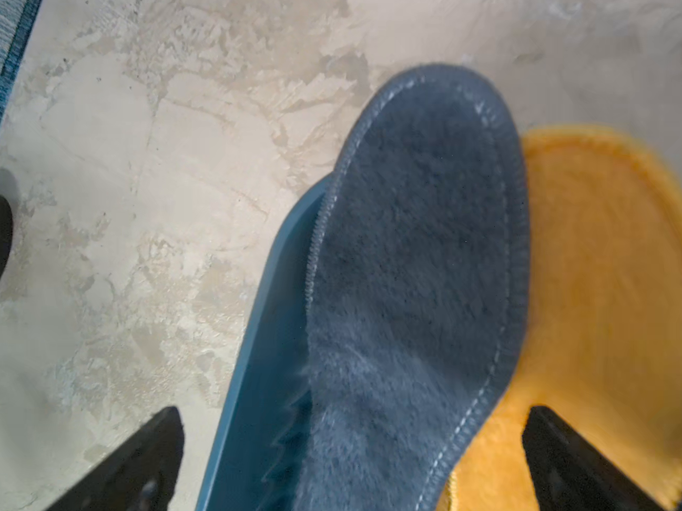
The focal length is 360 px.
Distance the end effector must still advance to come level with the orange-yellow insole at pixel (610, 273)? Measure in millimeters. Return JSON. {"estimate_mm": 23}
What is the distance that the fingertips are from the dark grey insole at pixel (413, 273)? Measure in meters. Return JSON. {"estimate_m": 0.051}
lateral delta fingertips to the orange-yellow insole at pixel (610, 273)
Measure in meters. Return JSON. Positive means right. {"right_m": 0.071}
